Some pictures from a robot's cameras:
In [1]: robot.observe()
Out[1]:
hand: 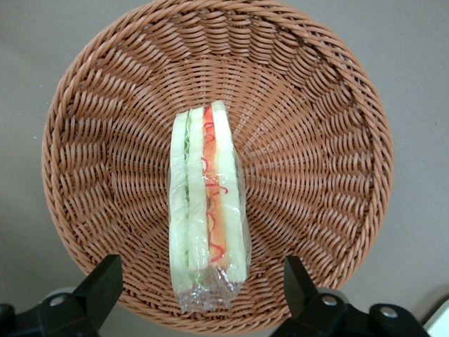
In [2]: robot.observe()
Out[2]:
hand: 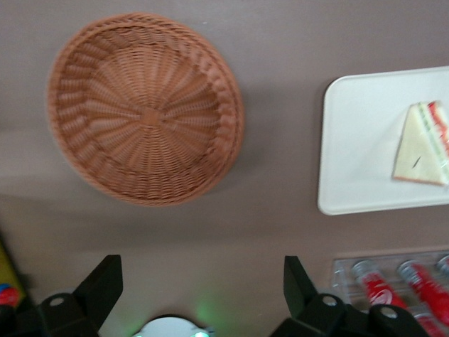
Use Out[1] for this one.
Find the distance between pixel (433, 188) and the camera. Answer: 28.0 cm.
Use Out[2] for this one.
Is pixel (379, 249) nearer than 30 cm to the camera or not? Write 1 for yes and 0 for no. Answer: 0
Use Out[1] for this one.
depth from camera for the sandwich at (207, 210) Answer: 18.3 cm.
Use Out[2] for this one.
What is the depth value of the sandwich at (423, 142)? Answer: 44.8 cm.
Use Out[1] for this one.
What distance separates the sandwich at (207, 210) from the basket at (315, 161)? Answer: 13.2 cm.
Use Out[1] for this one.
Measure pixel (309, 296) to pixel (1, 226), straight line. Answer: 34.1 cm.
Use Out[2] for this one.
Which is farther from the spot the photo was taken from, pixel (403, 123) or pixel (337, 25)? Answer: Pixel (403, 123).
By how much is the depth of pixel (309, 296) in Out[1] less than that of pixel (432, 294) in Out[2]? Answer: 42.5 cm.
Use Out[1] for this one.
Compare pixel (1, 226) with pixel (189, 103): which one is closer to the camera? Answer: Pixel (189, 103).
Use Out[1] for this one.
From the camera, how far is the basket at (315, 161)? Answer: 26.3 cm.
